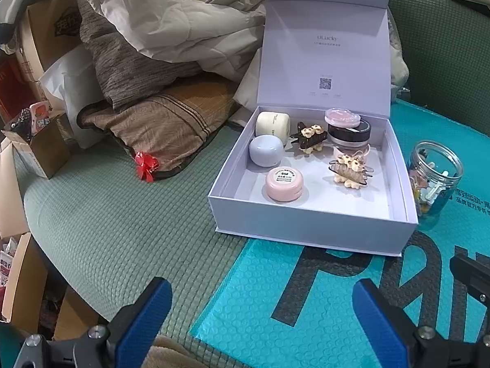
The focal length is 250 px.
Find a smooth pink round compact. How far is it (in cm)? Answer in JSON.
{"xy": [283, 185], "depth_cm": 31.2}
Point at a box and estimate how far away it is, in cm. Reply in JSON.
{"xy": [326, 33], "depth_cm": 33.6}
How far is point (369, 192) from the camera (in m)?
0.324
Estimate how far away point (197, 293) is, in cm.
26.3
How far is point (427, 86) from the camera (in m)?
0.474
